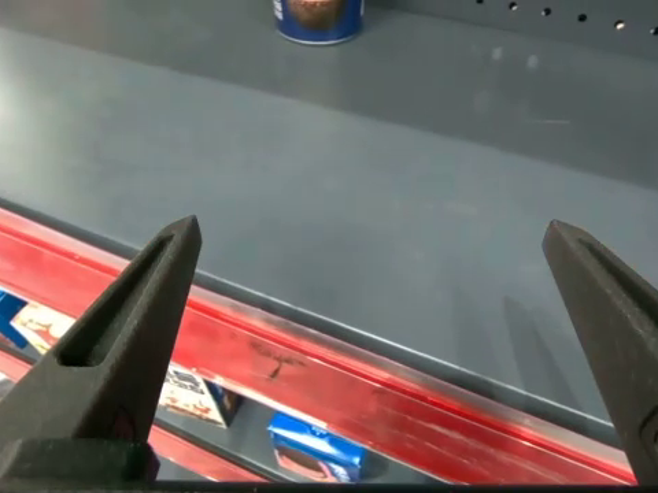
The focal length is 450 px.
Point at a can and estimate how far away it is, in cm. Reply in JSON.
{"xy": [305, 29], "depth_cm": 28.4}
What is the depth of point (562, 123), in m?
0.229
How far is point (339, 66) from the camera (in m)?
0.263
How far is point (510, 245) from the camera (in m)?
0.182
